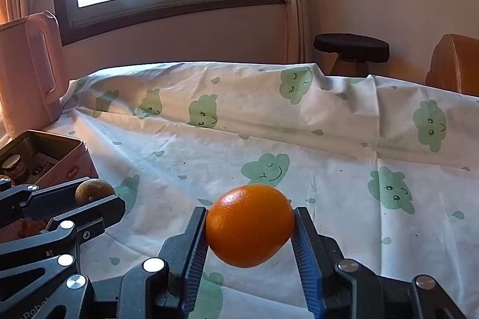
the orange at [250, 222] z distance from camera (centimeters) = 10
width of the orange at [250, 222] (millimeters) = 37
